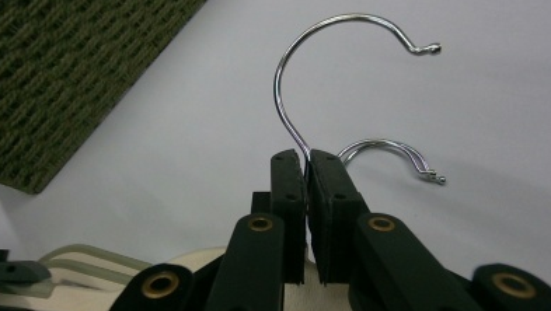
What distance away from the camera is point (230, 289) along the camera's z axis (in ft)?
0.170

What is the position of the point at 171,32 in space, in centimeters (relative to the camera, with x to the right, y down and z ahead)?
(-10.9, -12.8, 31.9)

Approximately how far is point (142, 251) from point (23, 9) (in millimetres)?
204

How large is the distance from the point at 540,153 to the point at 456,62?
0.069 m

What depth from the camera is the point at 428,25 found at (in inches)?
7.84

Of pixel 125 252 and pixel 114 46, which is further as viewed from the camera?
pixel 114 46

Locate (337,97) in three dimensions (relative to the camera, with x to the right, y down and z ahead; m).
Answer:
(0.041, -0.038, 0.200)

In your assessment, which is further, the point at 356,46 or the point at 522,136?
the point at 356,46

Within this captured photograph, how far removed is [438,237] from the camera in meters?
0.138

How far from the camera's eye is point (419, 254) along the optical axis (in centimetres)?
6.0

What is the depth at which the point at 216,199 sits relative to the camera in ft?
0.653

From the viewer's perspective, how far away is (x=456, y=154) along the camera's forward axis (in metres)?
0.152

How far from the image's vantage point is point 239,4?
0.306m

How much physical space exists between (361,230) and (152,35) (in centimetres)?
30.8

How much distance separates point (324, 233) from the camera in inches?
3.12

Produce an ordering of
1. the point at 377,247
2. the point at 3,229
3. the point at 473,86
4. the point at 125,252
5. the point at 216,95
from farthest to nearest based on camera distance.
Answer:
the point at 3,229 > the point at 216,95 > the point at 125,252 > the point at 473,86 > the point at 377,247

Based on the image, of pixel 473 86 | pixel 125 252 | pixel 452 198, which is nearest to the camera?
pixel 452 198

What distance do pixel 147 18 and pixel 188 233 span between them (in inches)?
8.71

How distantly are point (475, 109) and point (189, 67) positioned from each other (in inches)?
9.13

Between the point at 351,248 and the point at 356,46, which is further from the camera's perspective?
the point at 356,46

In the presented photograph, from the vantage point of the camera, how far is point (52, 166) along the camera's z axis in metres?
0.280

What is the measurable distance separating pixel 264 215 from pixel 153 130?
214mm

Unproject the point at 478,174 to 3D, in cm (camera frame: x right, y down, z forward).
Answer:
(9.7, 0.9, 14.4)
